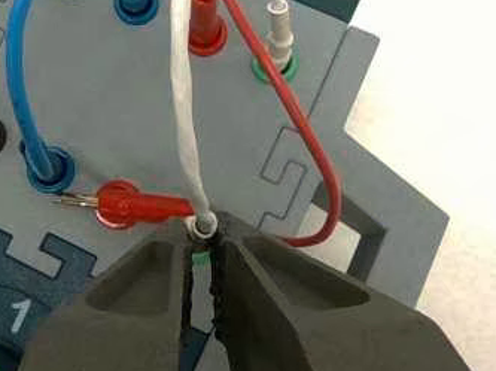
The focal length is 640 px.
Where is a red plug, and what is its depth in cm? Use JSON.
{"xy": [127, 207], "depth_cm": 17.5}
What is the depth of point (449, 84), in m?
0.278
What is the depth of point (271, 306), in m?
0.089
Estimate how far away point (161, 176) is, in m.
0.185
